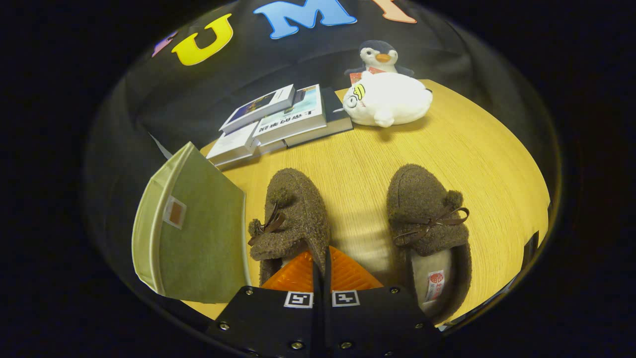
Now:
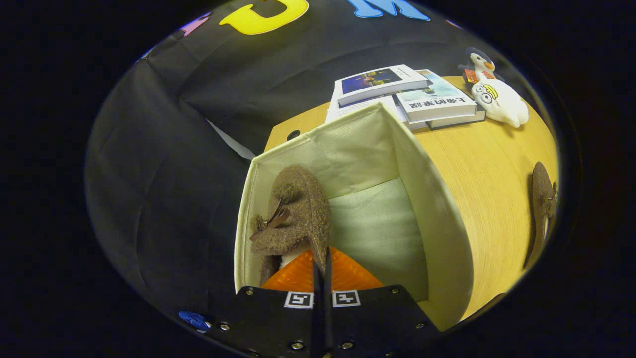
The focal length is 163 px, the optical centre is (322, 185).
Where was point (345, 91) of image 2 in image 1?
[230, 121]
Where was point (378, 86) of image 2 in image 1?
[250, 113]
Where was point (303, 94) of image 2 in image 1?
[222, 119]
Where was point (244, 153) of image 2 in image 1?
hidden
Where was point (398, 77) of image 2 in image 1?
[269, 102]
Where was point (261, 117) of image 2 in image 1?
[193, 139]
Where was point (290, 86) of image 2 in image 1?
[212, 112]
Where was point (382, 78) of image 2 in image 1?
[258, 105]
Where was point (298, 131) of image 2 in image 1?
hidden
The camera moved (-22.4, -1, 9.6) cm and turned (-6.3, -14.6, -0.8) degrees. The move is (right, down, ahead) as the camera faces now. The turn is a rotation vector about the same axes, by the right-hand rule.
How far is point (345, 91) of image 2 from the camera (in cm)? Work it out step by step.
Same point in image 1: (230, 121)
Lens distortion: too large to triangulate
Depth ~ 32.9 cm
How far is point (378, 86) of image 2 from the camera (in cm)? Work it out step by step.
Same point in image 1: (250, 113)
Lens distortion: too large to triangulate
Depth ~ 28.1 cm
